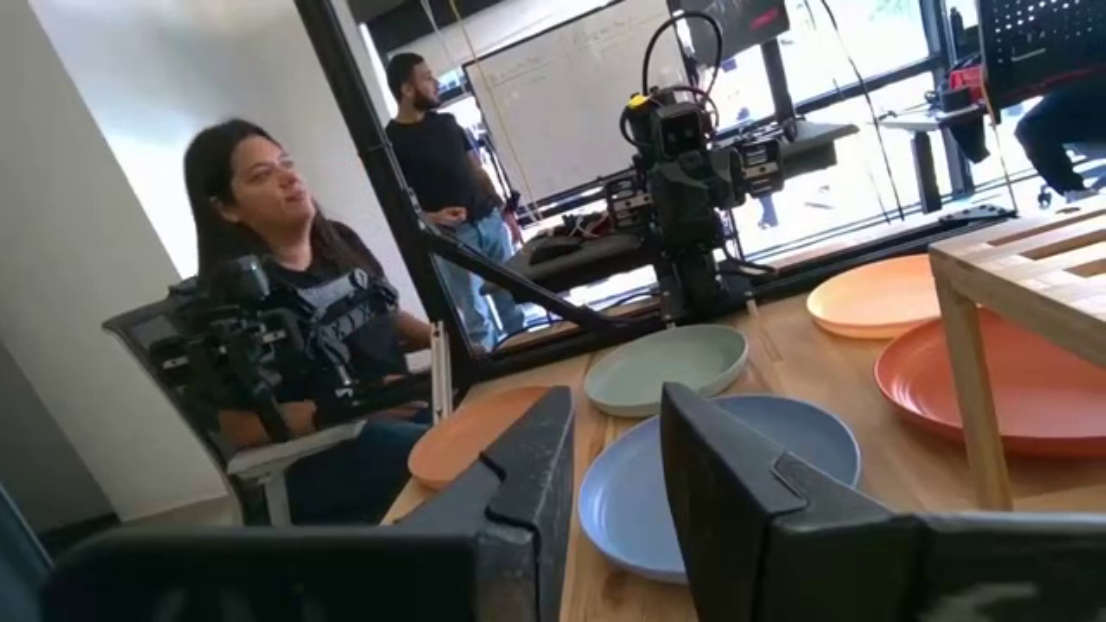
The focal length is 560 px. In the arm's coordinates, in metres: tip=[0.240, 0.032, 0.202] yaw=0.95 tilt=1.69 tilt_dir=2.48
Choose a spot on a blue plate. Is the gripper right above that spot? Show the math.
Blue plate: at (628, 526)
Spot straight below the gripper: below the picture
Offset right in the picture ≈ -0.029 m
Offset up in the picture ≈ 0.257 m
Picture right, in the arm's axes = (cos(yaw), sin(yaw)) = (cos(0.95), sin(0.95)) = (0.582, 0.813)
Picture up, in the arm's axes = (-sin(yaw), cos(yaw)) = (-0.813, 0.582)
Move = offset right × picture right + offset up × picture up = -0.029 × (0.582, 0.813) + 0.257 × (-0.813, 0.582) = (-0.226, 0.126) m
New position = tip + move = (0.240, 0.032) + (-0.226, 0.126) = (0.014, 0.158) m
Length of the move = √((-0.226)² + 0.126²) = 0.259 m
Lined up (within 0.02 m)? 0.259 ≥ 0.02, so no
